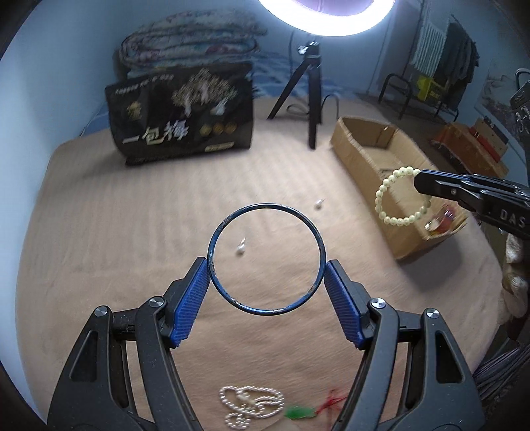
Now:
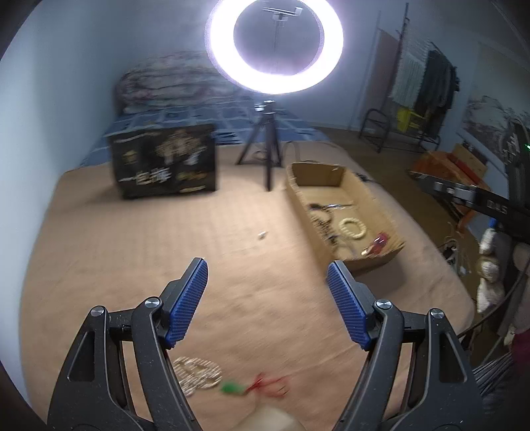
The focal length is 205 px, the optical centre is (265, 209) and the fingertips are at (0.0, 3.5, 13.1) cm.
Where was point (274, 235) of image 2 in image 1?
[333, 204]
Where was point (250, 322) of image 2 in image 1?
[320, 326]
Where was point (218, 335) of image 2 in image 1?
[279, 348]
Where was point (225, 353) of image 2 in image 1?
[289, 372]
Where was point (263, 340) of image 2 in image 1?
[337, 347]
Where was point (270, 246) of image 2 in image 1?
[330, 219]
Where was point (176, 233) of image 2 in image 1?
[202, 206]
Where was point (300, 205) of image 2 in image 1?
[368, 166]
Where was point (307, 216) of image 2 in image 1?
[377, 180]
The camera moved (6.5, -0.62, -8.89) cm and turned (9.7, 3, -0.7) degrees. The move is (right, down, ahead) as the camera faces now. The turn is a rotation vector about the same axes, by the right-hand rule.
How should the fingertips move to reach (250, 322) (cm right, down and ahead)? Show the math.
Same point in image 1: (320, 326)
Lens distortion: too large to triangulate
Estimated depth ≈ 24.7 cm
Right of the camera ≈ -2.1 cm
Down from the camera ≈ 15.4 cm
Offset = (right, down, depth) - fingertips = (-2.1, 15.4, 24.7) - (0.0, 3.5, 13.1) = (-2.1, 11.9, 11.6) cm
If I closed now, would that point be between the fingertips? no
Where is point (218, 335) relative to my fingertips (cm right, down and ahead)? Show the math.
Same point in image 1: (279, 348)
Lens distortion: large, but it has little effect on this depth
With the camera's turn undone = (279, 348) rotated by (-9.7, -3, 0.7) degrees = (267, 406)
Disparity in y = 406 - 335 = 71 px
Pixels from centre = 406 - 209 = 197 px
Depth = (focal length * move down - pixels from centre * move ahead) / disparity = (205 * (-0.62) - 197 * (-8.89)) / 71 = (-127.1 - (-1751.33)) / 71 = 1624.23 / 71 = 22.9 cm
Right of the camera ≈ -6.2 cm
Down from the camera ≈ 16.7 cm
Offset = (right, down, depth) - fingertips = (-6.2, 16.7, 22.9) - (0.0, 3.5, 13.1) = (-6.2, 13.2, 9.8) cm
If I closed now, would that point be between the fingertips? no
